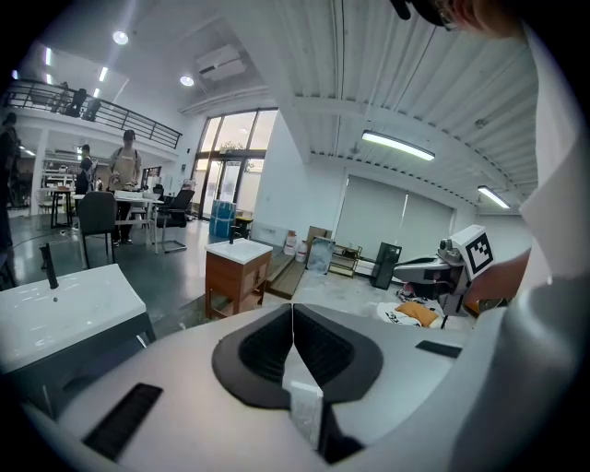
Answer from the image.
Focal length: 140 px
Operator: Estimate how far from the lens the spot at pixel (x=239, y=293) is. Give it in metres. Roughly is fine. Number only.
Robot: 1.0
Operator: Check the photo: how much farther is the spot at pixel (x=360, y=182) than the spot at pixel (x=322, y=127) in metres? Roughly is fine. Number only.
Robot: 1.2
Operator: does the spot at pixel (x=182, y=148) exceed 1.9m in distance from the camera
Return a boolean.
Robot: true
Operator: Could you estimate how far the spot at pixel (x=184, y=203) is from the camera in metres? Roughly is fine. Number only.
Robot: 1.8
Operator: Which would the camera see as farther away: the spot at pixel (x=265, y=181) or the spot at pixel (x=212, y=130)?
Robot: spot at pixel (x=212, y=130)
